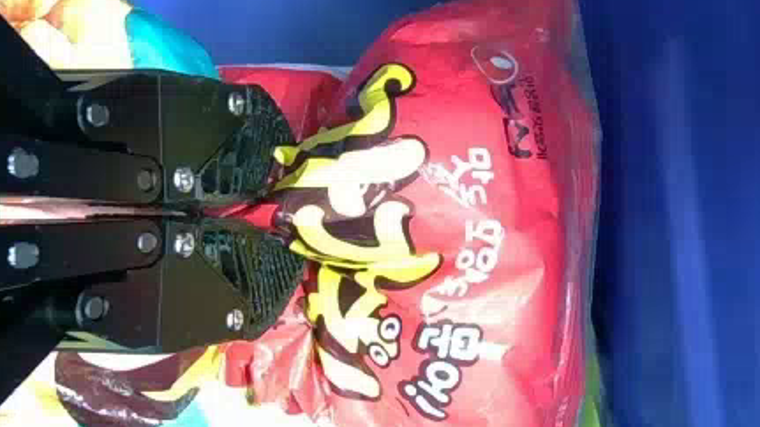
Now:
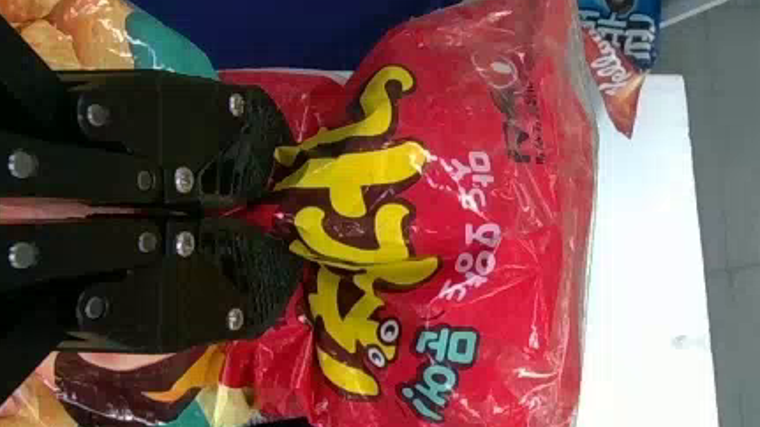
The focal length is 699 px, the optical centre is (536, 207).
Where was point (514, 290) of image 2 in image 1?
moved
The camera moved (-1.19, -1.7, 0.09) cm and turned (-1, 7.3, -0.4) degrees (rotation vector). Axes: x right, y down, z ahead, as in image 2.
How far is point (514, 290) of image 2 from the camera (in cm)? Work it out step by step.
In image 1: it moved, so can't triangulate
Depth ≈ 17.3 cm
